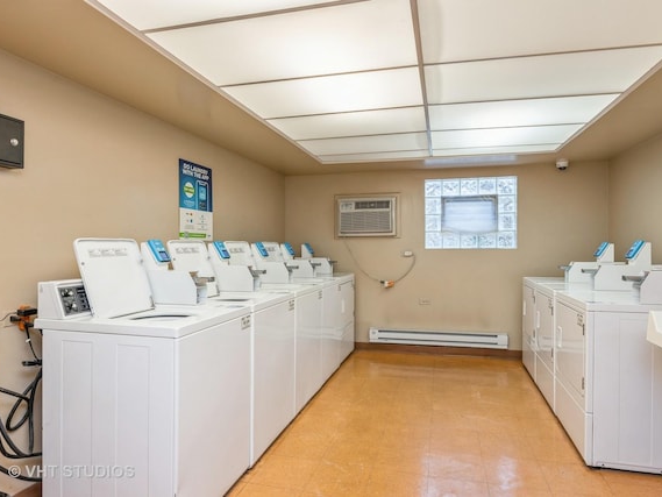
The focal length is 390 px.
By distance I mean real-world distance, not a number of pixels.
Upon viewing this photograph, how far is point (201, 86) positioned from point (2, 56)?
0.91 m

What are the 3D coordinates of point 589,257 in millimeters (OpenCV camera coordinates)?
(2895, 104, 4324)

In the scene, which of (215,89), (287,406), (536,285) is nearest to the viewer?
(215,89)

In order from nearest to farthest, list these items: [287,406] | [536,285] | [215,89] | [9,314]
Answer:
[9,314] → [215,89] → [287,406] → [536,285]

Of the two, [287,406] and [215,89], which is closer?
[215,89]

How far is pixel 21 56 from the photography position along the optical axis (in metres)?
1.97

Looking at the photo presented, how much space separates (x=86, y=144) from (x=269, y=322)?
1.50 m

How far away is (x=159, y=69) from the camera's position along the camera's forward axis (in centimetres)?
210

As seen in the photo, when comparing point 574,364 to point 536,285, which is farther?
point 536,285

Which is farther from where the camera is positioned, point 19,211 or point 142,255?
point 142,255

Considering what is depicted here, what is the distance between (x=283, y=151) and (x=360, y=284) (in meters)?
1.98

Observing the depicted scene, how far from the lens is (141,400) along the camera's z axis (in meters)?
1.66

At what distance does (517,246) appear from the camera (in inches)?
177

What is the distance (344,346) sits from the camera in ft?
14.4

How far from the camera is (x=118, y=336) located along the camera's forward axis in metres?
1.70

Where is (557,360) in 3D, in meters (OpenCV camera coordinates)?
(1.67, 0.82, 2.84)

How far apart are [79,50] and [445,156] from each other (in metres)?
3.12

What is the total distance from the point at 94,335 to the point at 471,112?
252cm

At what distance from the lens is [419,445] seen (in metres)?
2.53

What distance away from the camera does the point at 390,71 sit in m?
2.04

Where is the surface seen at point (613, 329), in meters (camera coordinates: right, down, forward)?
(1.60, 0.46, 2.19)

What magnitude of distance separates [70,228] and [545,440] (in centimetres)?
321

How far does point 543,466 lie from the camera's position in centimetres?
226
